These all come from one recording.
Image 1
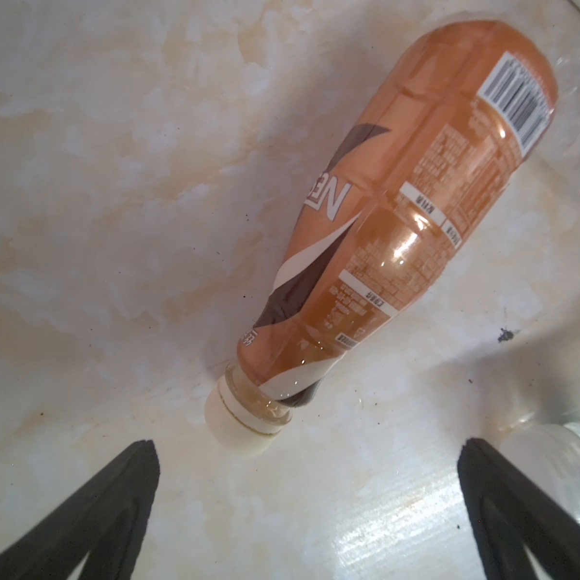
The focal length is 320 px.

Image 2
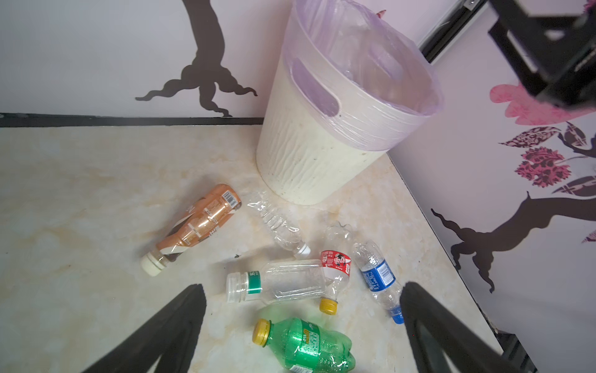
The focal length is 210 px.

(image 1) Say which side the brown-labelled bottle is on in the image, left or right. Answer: right
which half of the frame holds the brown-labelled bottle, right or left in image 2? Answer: left
